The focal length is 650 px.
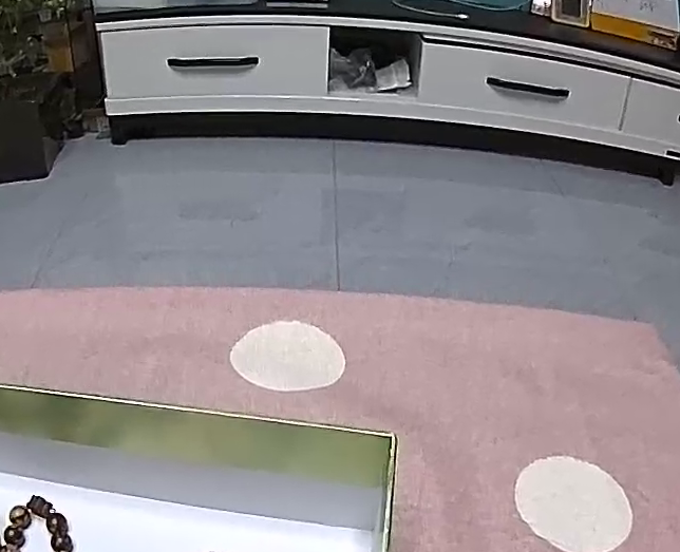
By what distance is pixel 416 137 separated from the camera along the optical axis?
5.986ft

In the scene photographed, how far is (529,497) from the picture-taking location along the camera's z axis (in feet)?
1.09

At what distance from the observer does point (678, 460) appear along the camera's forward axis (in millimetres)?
361

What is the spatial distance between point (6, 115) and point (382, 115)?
1.00m

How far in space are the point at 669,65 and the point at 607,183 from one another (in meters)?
0.42

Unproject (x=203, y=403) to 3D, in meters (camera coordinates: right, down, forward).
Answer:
(-0.081, 0.075, 0.375)

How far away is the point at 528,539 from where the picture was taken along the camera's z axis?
0.31m

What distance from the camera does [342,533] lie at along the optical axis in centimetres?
30.3

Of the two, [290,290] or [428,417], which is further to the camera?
[290,290]

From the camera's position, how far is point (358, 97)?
1.72 meters

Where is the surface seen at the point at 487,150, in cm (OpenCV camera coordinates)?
(43.0, -38.0, 186.3)

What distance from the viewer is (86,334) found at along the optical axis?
0.42 metres

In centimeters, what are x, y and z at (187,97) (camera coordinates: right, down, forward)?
(-39.8, -49.8, 169.7)

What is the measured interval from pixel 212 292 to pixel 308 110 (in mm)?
1352

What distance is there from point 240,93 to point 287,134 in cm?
19.5

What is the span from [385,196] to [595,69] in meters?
0.72

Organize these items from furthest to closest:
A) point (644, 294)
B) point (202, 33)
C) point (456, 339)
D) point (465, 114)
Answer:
point (465, 114) > point (202, 33) > point (644, 294) > point (456, 339)

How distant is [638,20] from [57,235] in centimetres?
179.4

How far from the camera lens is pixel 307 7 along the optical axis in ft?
5.27

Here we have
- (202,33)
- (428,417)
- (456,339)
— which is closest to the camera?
(428,417)

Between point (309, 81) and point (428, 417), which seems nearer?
point (428, 417)

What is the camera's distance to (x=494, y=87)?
169.6 cm

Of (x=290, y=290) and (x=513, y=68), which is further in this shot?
(x=513, y=68)
